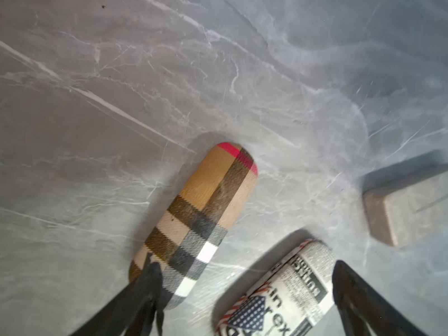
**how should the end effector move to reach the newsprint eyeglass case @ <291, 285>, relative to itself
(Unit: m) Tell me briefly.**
0.044 metres right, 0.105 metres down and 0.060 metres forward from the fingertips.

